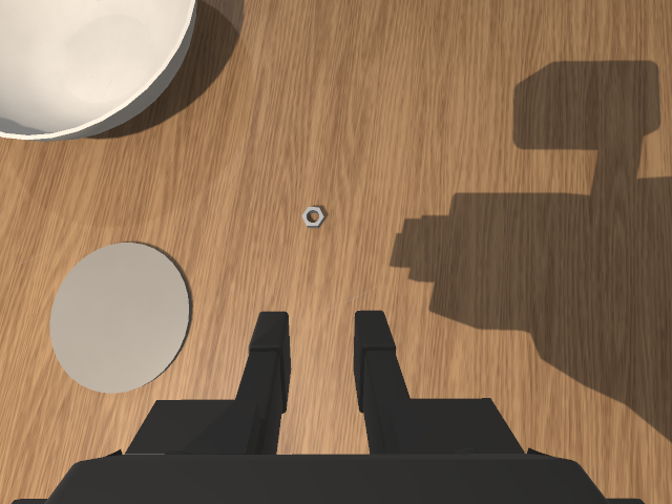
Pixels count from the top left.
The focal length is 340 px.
How far away does the bowl near <56, 62> sit from the point where this was shot?
Options: 10 inches | 22 inches | 47 inches
Answer: 10 inches
Estimate depth: the spot at <477, 281>.
Options: 9 inches | 16 inches
Answer: 9 inches
How far from the camera would you say the spot at <599, 33> is?
Options: 1 inch | 2 inches | 5 inches | 10 inches
Answer: 10 inches
What is the distance between the camera and the nut near <311, 211>?
Options: 33 inches | 64 inches | 9 inches | 17 inches
Answer: 9 inches
How far do you reckon the coaster near <120, 317> is from the bowl near <56, 62>?
Options: 4 inches | 9 inches | 18 inches
Answer: 9 inches
From the camera, how far is the coaster near <120, 317>?
Options: 9 inches | 5 inches
Answer: 9 inches
Say the depth of the spot at <384, 161>.
Options: 9 inches | 5 inches
Answer: 9 inches
Say how far the nut near <311, 211> is from the spot at <166, 142>.
Options: 8 inches | 5 inches | 3 inches
Answer: 5 inches
